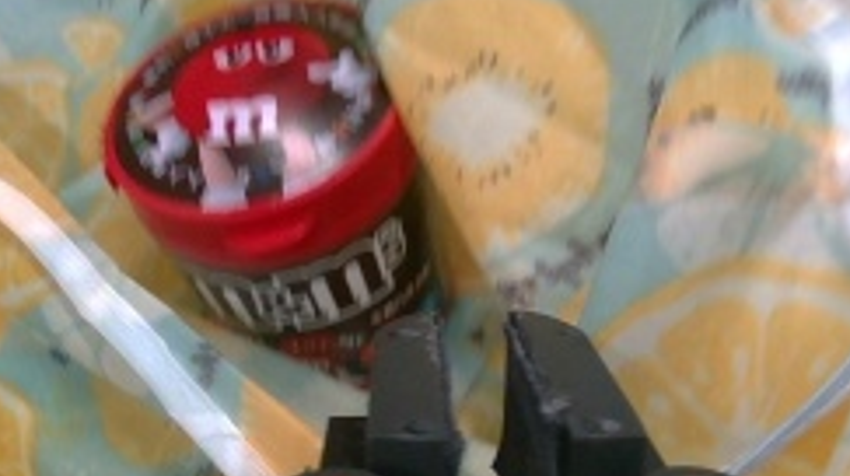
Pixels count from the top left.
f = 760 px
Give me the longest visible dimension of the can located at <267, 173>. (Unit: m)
Somewhere around 0.082 meters.
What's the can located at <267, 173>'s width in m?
Looks like 0.052 meters.
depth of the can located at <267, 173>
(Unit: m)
0.140 meters, roughly.
